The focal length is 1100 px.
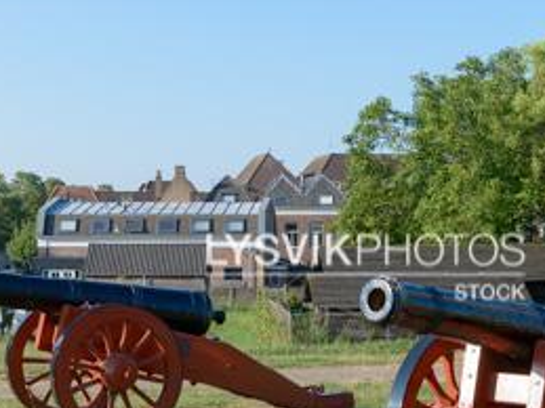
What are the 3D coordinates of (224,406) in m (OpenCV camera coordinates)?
(-0.58, 2.43, 13.19)

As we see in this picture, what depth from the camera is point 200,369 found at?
1080cm

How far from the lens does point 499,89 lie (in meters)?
39.6

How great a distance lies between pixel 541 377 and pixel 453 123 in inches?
1343

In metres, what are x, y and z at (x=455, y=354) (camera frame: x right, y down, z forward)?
(1.18, 0.97, 7.00)

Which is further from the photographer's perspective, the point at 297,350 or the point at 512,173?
the point at 512,173

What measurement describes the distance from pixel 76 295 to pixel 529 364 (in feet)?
16.9

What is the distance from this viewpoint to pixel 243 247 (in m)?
62.9

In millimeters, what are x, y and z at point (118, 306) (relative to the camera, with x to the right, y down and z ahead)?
(-1403, 941, 10288)

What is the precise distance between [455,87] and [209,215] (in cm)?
2998

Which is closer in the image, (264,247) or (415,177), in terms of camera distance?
(415,177)

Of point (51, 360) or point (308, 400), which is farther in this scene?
point (308, 400)

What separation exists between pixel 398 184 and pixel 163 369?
32.3 metres

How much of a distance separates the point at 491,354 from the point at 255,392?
17.3 feet

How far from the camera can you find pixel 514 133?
121 feet

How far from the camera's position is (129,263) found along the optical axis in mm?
49616

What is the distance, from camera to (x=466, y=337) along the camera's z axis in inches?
241

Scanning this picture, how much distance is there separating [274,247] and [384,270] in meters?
27.7

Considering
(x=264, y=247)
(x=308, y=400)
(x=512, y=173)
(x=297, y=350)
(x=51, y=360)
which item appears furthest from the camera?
(x=264, y=247)

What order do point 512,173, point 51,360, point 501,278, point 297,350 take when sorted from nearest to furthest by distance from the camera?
point 51,360 < point 297,350 < point 501,278 < point 512,173

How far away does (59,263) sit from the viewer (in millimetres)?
63825

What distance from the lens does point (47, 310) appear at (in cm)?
1060

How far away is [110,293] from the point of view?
10.6m
